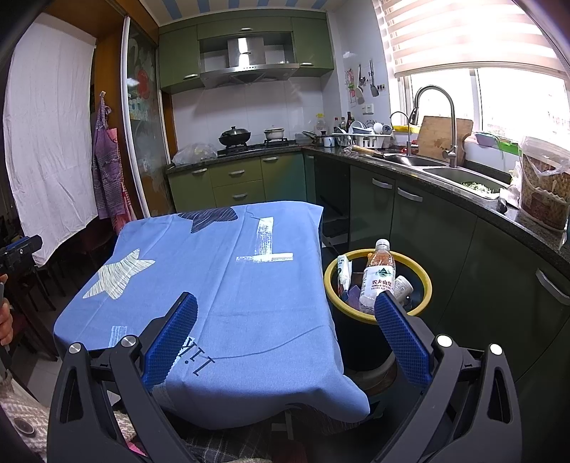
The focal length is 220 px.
Estimate the distance from the camera to the blue tablecloth at pixel (228, 285). I need it in cm. Answer: The depth is 37.7cm.
